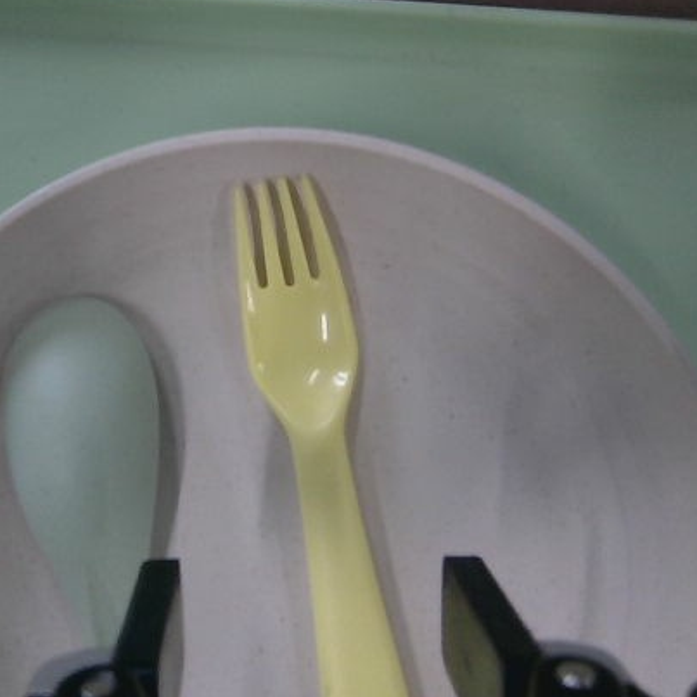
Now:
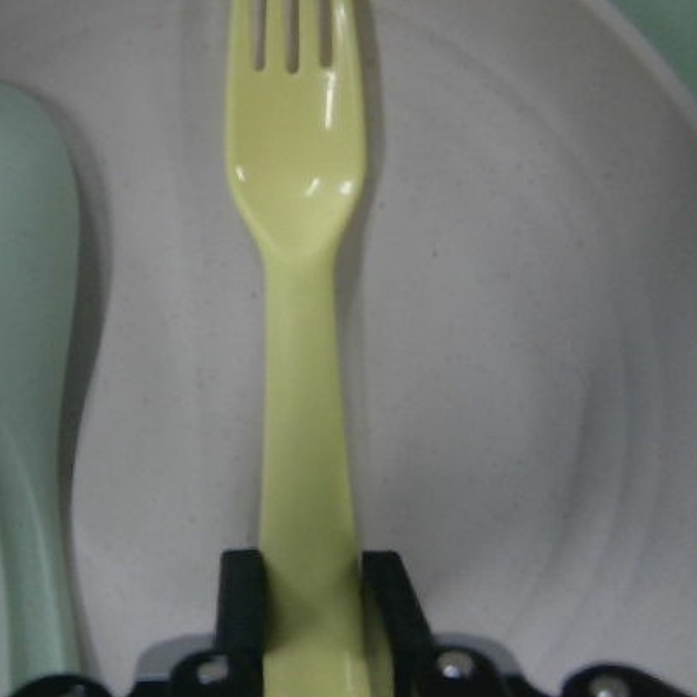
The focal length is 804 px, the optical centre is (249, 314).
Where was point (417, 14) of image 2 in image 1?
[423, 236]
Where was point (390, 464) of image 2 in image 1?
[425, 599]
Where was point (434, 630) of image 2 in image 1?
on the gripper
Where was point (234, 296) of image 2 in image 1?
[287, 462]
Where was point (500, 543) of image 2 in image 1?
hidden
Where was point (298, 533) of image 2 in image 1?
[350, 664]
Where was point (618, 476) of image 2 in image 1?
[622, 603]
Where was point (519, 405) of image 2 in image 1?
[532, 545]
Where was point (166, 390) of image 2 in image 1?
[234, 541]
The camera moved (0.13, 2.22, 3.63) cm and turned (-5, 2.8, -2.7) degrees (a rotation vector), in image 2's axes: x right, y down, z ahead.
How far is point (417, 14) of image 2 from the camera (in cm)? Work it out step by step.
Match in image 1: (423, 236)
Lens distortion: small
Without the rotation = (423, 236) rotated by (5, -2.8, 2.7) degrees = (389, 173)
Parallax in y = 173 - 14 = 159 px
Pixels from centre = 173 - 314 = -141 px
Depth = (focal length * move down - pixels from centre * move ahead) / parallax = (804 * 2.22 - (-141) * 3.63) / 159 = (1784.88 - (-511.83)) / 159 = 2296.71 / 159 = 14.4 cm
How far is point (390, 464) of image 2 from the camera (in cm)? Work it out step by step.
Match in image 1: (425, 599)
Lens distortion: small
Without the rotation = (425, 599) rotated by (5, -2.8, 2.7) degrees = (369, 527)
Parallax in y = 527 - 464 = 63 px
Pixels from centre = 527 - 314 = 213 px
Depth = (focal length * move down - pixels from centre * move ahead) / parallax = (804 * 2.22 - 213 * 3.63) / 63 = (1784.88 - 773.19) / 63 = 1011.69 / 63 = 16.1 cm
